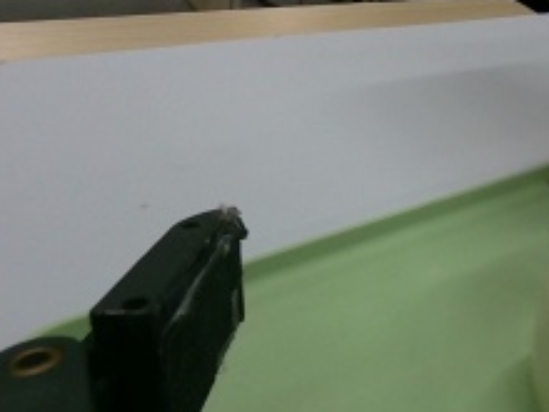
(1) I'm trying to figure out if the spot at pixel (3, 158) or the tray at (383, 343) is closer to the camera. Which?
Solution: The tray at (383, 343)
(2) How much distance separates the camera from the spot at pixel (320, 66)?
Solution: 43.2 cm
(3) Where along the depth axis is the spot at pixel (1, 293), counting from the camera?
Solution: 25.4 cm
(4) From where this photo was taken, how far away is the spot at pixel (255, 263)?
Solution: 26.3 cm
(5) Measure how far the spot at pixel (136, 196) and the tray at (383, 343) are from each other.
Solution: 15.2 cm
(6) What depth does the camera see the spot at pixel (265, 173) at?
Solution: 32.7 cm
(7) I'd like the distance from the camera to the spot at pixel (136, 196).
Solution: 30.4 cm
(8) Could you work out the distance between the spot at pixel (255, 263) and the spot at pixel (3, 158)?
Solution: 15.3 cm
